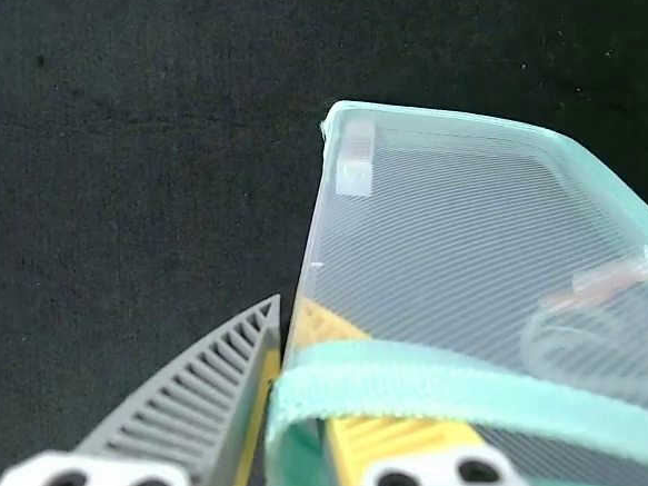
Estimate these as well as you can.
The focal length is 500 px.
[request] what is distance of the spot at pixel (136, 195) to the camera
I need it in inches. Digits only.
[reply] 12.4
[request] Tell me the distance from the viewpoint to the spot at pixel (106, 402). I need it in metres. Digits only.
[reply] 0.309
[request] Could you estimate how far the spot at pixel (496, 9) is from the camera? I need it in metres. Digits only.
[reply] 0.287
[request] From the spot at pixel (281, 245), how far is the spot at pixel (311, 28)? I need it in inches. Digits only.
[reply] 5.3
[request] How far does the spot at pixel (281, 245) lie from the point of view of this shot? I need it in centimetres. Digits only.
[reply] 29.9
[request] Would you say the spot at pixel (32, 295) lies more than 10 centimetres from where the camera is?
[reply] Yes
